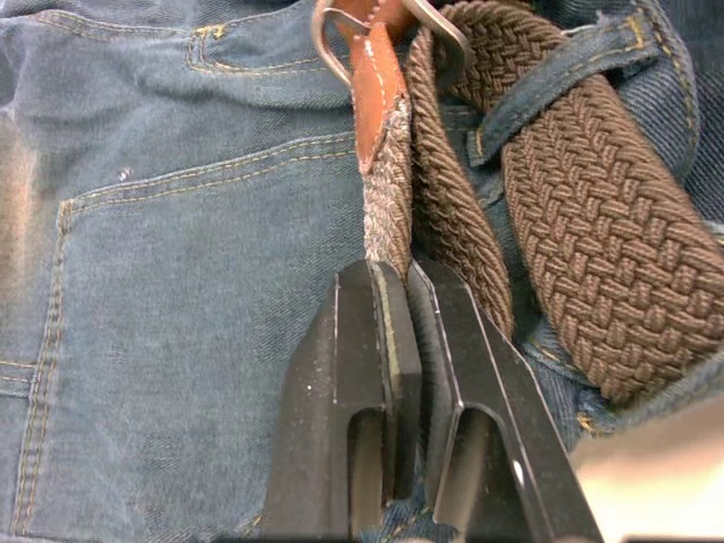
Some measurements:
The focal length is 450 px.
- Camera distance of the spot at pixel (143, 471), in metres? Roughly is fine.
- Approximately 0.15 m.
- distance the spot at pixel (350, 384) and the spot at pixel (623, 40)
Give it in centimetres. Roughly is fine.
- My estimate is 10 cm.
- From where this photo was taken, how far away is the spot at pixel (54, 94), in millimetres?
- I'd say 212 mm.
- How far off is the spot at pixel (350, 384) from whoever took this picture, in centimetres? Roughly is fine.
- Maybe 6 cm.
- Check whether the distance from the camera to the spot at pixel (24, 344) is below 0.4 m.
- yes
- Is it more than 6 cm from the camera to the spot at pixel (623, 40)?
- yes
